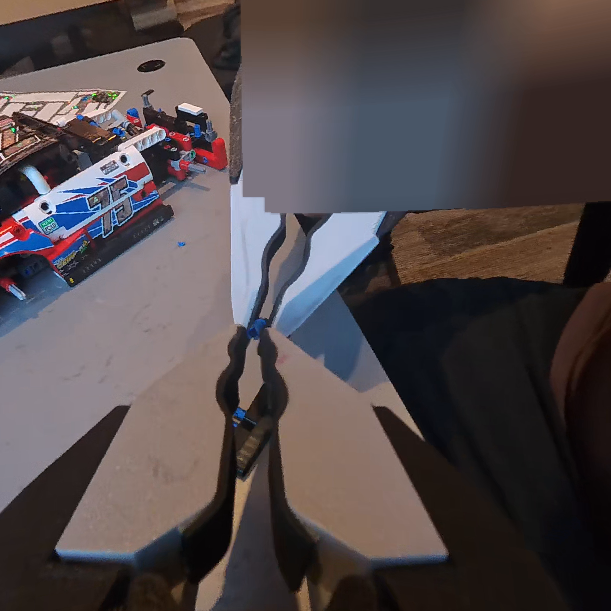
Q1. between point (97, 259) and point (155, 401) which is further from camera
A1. point (97, 259)

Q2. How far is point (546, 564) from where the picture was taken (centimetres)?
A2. 23.9 cm

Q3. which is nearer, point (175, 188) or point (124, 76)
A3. point (175, 188)

